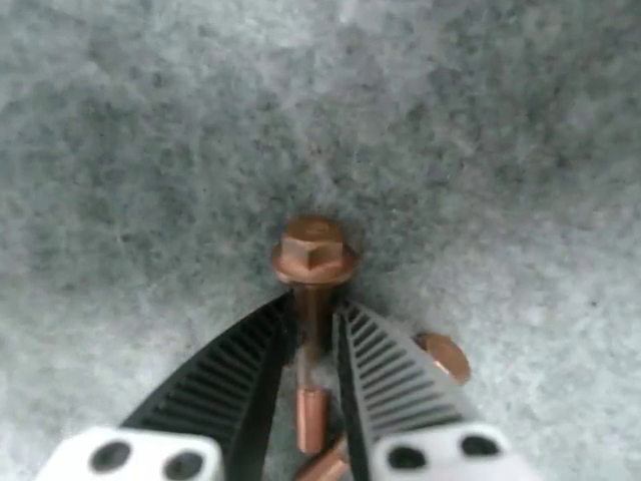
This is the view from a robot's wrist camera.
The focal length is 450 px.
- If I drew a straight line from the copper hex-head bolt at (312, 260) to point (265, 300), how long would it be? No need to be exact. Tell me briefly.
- Best guess: 27 millimetres.
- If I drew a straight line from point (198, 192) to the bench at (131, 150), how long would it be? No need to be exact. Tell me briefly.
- Best guess: 18 millimetres.
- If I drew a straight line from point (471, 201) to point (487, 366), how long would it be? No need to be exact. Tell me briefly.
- Best guess: 47 millimetres.
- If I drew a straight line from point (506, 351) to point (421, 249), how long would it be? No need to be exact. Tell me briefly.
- Best guess: 38 millimetres.
